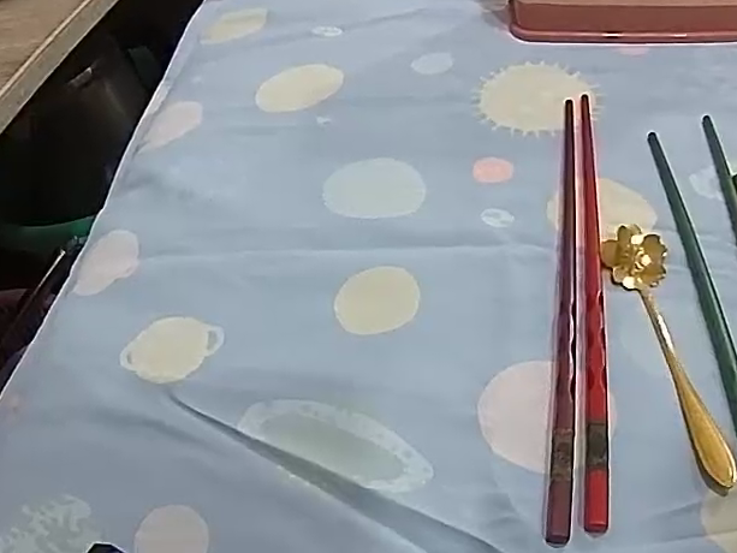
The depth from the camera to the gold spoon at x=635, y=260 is 0.297 m.
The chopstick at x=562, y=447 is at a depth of 0.249 m.
